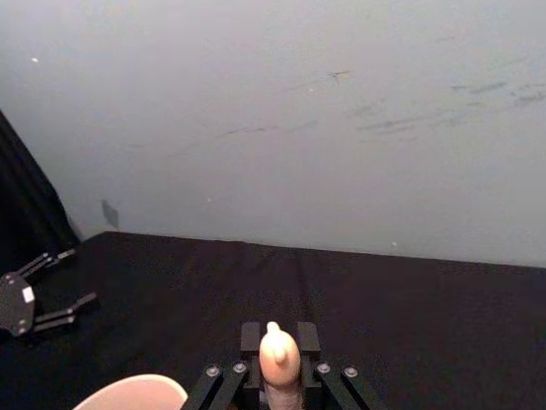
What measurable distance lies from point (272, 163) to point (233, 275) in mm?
163

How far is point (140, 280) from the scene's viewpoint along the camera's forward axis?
24.23 inches

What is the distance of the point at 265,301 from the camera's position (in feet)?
1.516

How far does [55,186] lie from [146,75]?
52.5 centimetres

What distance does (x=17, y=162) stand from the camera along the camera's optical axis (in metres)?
0.877

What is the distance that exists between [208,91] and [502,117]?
1.075 ft

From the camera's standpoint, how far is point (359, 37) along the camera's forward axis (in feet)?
1.181

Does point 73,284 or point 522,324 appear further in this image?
point 73,284

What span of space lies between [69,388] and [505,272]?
48.4 cm

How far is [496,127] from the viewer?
33.8 cm

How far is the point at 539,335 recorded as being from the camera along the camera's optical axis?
1.020ft

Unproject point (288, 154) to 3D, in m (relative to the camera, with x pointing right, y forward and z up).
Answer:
(0.019, 0.480, 0.062)

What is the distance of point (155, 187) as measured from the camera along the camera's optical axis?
0.680m

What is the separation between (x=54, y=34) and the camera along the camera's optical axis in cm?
60.7

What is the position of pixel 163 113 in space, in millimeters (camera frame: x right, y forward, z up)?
(-161, 566, 135)

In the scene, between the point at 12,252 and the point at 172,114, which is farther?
the point at 12,252

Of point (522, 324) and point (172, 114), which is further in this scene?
point (172, 114)

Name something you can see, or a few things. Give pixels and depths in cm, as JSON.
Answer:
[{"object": "stirring spoon", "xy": [277, 356], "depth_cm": 13.8}]
